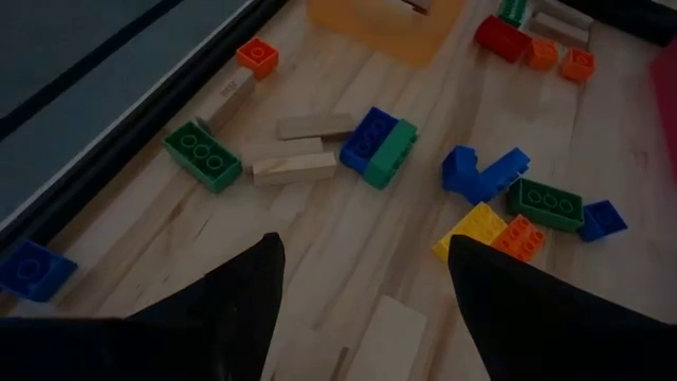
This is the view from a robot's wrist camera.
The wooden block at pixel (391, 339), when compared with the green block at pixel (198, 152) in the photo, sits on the right.
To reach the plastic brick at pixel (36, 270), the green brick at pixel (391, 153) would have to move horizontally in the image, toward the left.
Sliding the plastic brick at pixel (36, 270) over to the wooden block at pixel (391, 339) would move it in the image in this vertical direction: down.
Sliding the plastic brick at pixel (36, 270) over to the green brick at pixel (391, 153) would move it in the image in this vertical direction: up.
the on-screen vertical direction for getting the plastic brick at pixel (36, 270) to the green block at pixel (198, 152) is up
